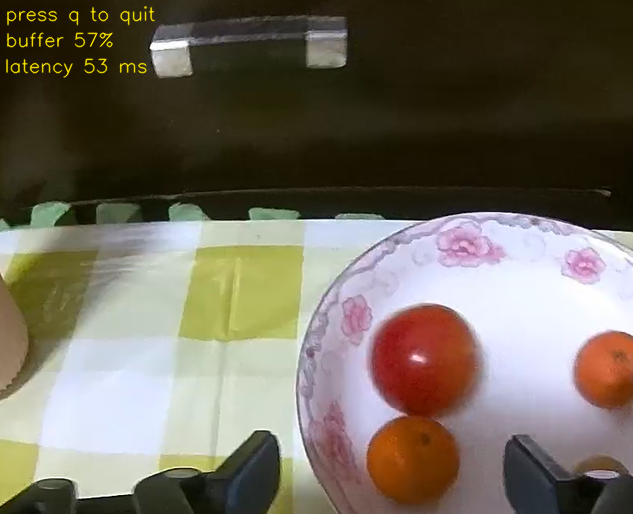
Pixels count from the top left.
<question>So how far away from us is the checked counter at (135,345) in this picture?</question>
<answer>I'd estimate 10.4 in.</answer>
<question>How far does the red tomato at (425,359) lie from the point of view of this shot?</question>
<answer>8.4 in.</answer>
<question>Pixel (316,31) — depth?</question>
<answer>10.2 in or so.</answer>
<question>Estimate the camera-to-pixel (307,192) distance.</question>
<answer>That's 13.6 in.</answer>
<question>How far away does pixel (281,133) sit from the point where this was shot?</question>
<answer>About 12.6 in from the camera.</answer>
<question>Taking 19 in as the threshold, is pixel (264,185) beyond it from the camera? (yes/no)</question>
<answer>no</answer>
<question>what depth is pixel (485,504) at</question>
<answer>8.0 in.</answer>
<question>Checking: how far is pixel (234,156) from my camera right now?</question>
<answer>It's about 12.9 in away.</answer>
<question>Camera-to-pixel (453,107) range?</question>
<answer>Its depth is about 12.2 in.</answer>
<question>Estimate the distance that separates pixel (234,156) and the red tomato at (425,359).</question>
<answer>Around 6.8 in.</answer>
